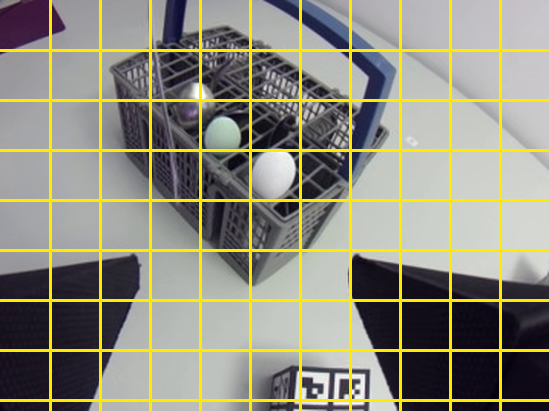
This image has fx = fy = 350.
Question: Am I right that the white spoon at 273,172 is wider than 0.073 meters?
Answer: No

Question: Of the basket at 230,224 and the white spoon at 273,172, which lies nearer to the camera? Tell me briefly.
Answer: The white spoon is the nearer one.

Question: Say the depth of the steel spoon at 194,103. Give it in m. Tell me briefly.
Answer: 0.244 meters or so.

